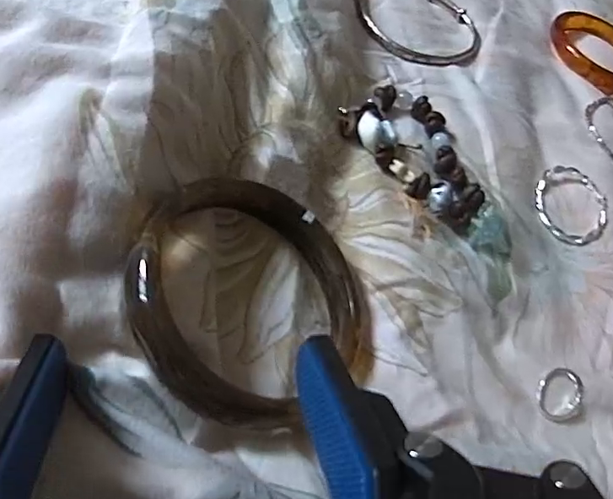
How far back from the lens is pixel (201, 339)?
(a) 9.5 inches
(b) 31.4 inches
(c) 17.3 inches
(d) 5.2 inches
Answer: (d) 5.2 inches
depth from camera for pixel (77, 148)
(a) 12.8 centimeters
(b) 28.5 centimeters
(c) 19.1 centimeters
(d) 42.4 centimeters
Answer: (a) 12.8 centimeters
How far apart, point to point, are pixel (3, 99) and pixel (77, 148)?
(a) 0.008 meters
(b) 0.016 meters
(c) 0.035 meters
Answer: (c) 0.035 meters
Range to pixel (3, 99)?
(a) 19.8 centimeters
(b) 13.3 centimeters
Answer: (b) 13.3 centimeters
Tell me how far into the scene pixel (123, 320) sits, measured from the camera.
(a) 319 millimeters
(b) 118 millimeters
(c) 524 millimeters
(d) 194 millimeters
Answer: (b) 118 millimeters
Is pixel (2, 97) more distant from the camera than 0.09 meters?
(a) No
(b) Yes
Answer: (b) Yes
